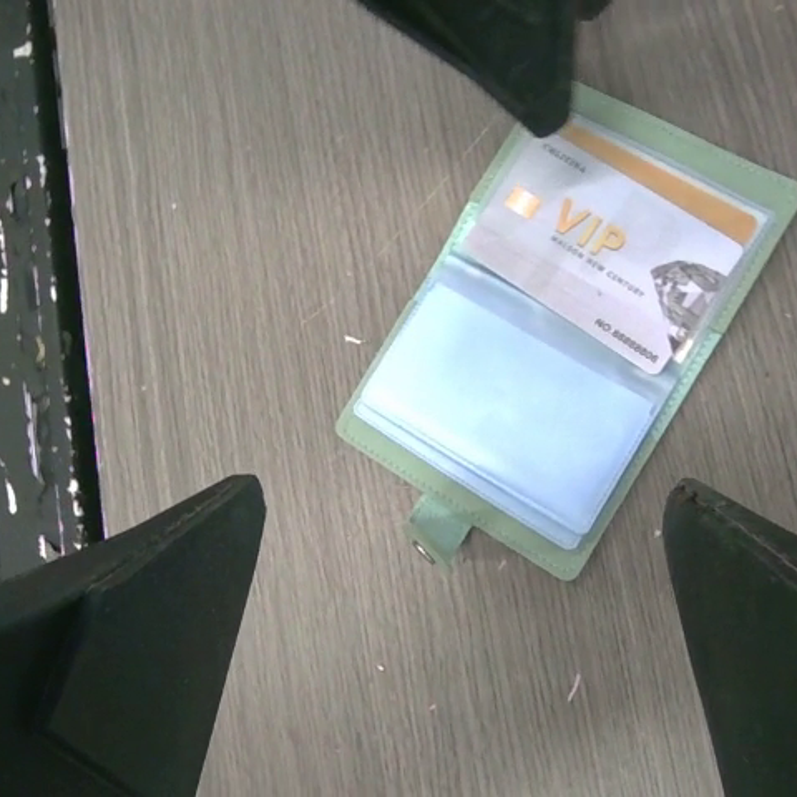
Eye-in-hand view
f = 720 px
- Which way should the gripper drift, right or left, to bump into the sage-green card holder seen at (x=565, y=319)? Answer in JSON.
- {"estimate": "right"}
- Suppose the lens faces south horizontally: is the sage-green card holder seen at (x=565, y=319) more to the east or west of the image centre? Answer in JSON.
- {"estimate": "west"}
